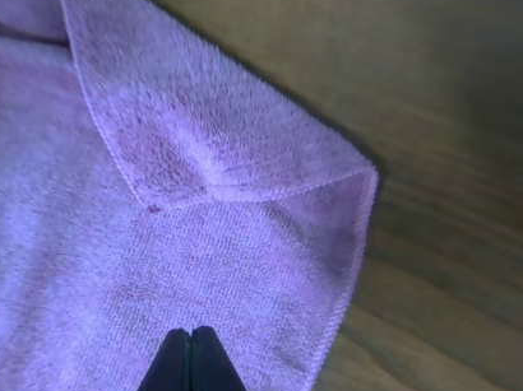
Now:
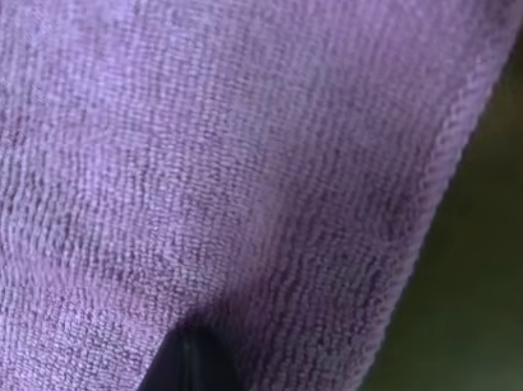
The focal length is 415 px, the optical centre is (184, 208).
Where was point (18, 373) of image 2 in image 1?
out of view
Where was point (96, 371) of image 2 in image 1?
out of view
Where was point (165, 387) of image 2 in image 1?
on the gripper
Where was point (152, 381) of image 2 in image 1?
on the gripper
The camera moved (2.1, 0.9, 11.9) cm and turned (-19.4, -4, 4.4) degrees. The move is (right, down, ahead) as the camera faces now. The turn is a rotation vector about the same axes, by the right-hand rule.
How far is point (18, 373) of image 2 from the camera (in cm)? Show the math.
In image 1: out of view, so can't triangulate
Depth ≈ 10.0 cm
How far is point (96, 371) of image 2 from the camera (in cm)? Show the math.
In image 1: out of view, so can't triangulate
Depth ≈ 9.7 cm
